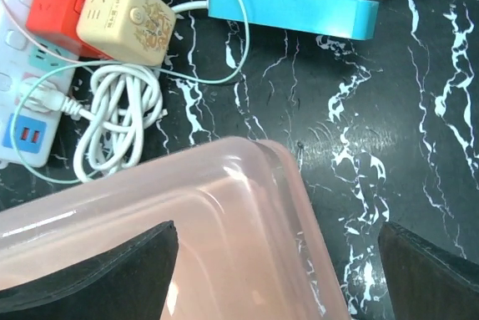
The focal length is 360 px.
Which of the gripper's sides, right or left, faces away from the long white socket strip near 9,60 from the wrist camera's view? Format: JSON
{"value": "right"}
Suppose a robot drags the long white socket strip near 9,60 a little to the left. Relative to the image, is that toward the centre or away from the centre? Format: JSON
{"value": "away from the centre"}
